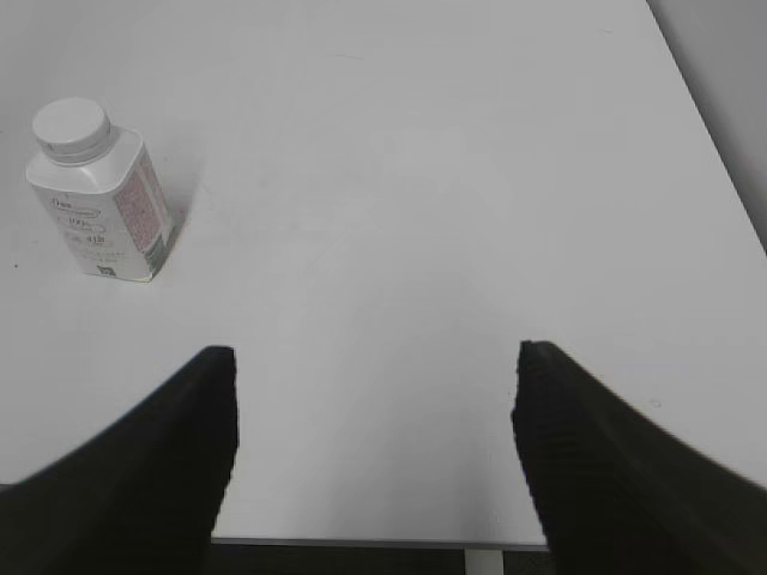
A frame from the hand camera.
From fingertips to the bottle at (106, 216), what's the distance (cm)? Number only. 29.9
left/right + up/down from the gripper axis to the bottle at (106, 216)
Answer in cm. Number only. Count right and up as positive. [-16.3, -4.9]
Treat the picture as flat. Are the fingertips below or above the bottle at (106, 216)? below
